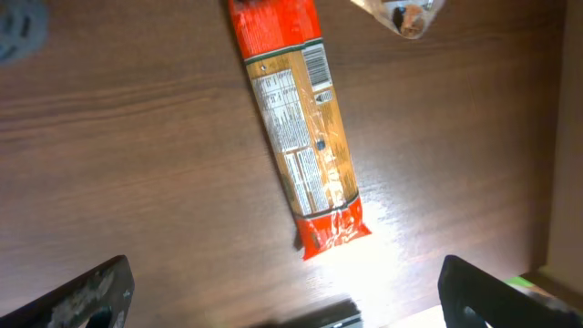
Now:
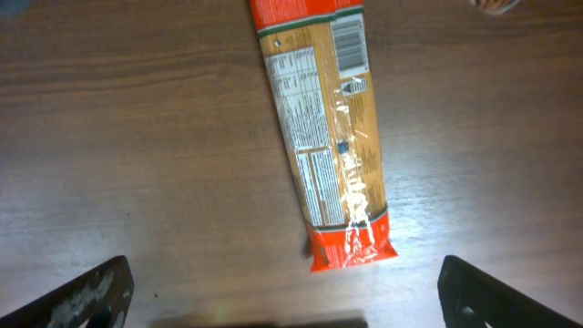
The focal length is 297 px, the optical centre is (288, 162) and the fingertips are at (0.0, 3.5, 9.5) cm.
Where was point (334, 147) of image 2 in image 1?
[315, 145]
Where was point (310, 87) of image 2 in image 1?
[291, 99]
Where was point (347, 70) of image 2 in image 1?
[317, 85]
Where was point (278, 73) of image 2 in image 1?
[265, 90]
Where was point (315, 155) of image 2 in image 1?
[300, 153]
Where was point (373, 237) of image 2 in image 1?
[352, 217]
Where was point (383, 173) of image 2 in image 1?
[352, 163]
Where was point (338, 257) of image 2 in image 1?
[327, 238]
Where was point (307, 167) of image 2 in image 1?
[294, 164]
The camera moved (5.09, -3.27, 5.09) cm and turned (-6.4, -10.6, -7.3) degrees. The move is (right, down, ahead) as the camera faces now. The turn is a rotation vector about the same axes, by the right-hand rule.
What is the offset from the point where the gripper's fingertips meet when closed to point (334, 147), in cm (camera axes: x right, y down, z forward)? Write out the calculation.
In image 1: (315, 145)
Lens distortion: small
With the camera's turn undone = (315, 145) rotated by (6.4, 10.6, 7.3) degrees = (377, 118)
Shift in x = 377 - 334 = 43 px
Pixels from centre = 377 - 288 = 89 px
Depth = (focal length * move right - pixels from centre * move ahead) / shift = (297 * 5.09 - 89 * 5.09) / 43 = (1511.73 - 453.01) / 43 = 1058.72 / 43 = 24.6 cm
Right of the camera = (x - centre x) * depth / focal length = (334 - 288) * 24.6 / 297 = 3.8 cm
Down from the camera = (y - centre y) * depth / focal length = (147 - 162) * 24.6 / 297 = -1.2 cm
From the fingertips = (right, down, depth) - fingertips = (3.8, -1.2, 24.6) - (0.0, 3.5, 9.5) = (3.8, -4.7, 15.1) cm
Would the fingertips close on that exact spot? no
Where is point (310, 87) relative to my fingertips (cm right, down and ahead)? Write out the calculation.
In image 1: (291, 99)
Lens distortion: small
With the camera's turn undone = (291, 99) rotated by (6.4, 10.6, 7.3) degrees = (358, 66)
Shift in x = 358 - 310 = 48 px
Pixels from centre = 358 - 288 = 70 px
Depth = (focal length * move right - pixels from centre * move ahead) / shift = (297 * 5.09 - 70 * 5.09) / 48 = (1511.73 - 356.3) / 48 = 1155.43 / 48 = 24.1 cm
Right of the camera: about 1.7 cm
Down from the camera: about -6.2 cm
From the fingertips = (right, down, depth) - fingertips = (1.7, -6.2, 24.1) - (0.0, 3.5, 9.5) = (1.7, -9.7, 14.6) cm
Would the fingertips close on that exact spot? no
